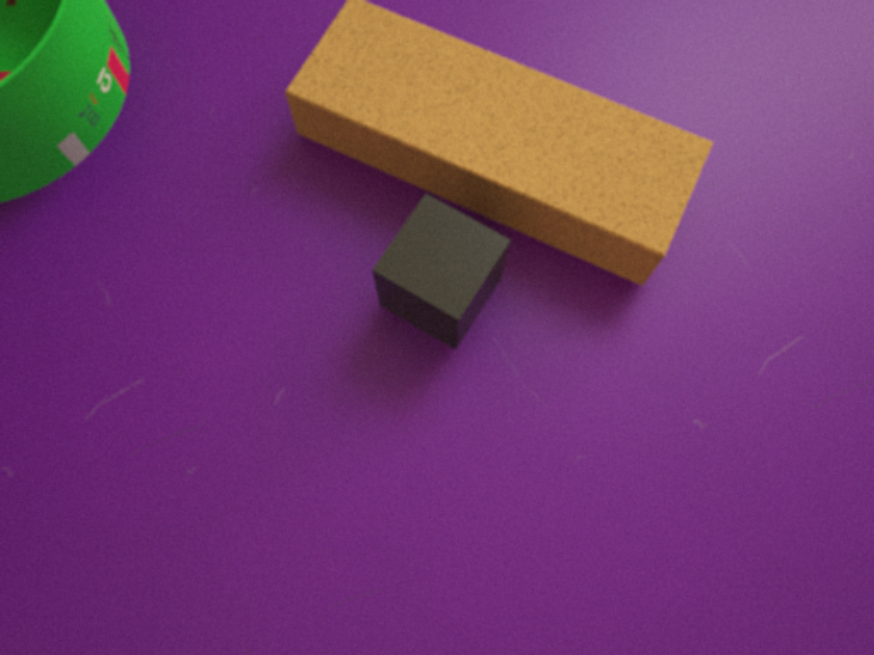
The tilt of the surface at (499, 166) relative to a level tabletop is 0 deg.
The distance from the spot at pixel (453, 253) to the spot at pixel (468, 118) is 6.4cm.
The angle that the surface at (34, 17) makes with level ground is 0 deg.
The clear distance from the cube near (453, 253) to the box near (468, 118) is 2.0cm.
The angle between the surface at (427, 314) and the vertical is 0 deg.
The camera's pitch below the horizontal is 71 deg.
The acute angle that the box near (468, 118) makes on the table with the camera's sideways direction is 26 deg.
